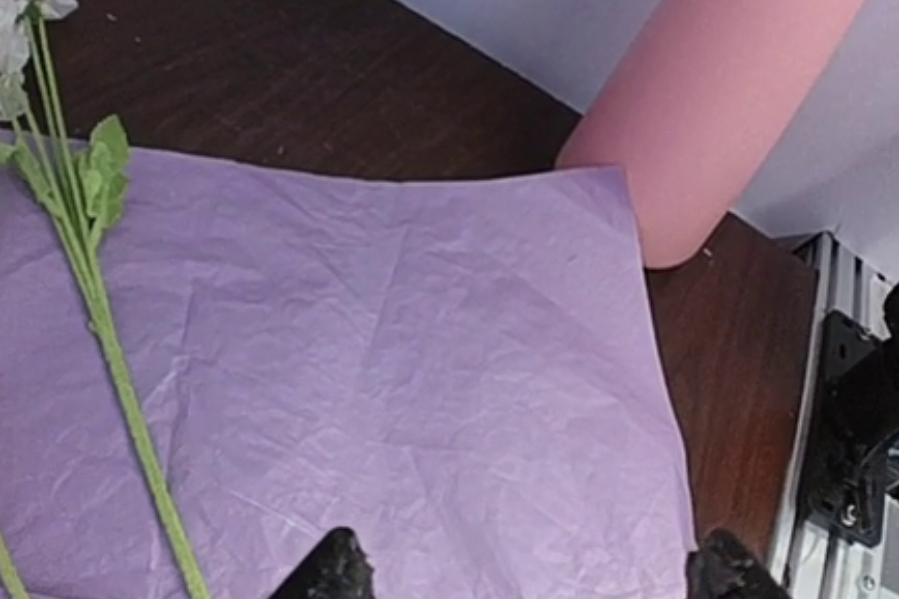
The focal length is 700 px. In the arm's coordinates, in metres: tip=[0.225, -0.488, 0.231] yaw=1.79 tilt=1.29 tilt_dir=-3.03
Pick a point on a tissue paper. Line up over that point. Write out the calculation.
Tissue paper: at (423, 390)
Spot straight below the gripper: below the picture
Offset right in the picture: about 0.021 m
Offset up in the picture: about 0.160 m
Picture right, in the arm's axes = (cos(yaw), sin(yaw)) = (cos(1.79), sin(1.79)) = (-0.217, 0.976)
Picture up, in the arm's axes = (-sin(yaw), cos(yaw)) = (-0.976, -0.217)
Move = offset right * picture right + offset up * picture up = 0.021 * (-0.217, 0.976) + 0.160 * (-0.976, -0.217) = (-0.161, -0.014) m
Target = tip + move = (0.225, -0.488) + (-0.161, -0.014) = (0.064, -0.502) m
Length of the move = sqrt((-0.161)^2 + (-0.014)^2) = 0.162 m
Lined up before moving (within 0.02 m)? 0.162 >= 0.02, so no
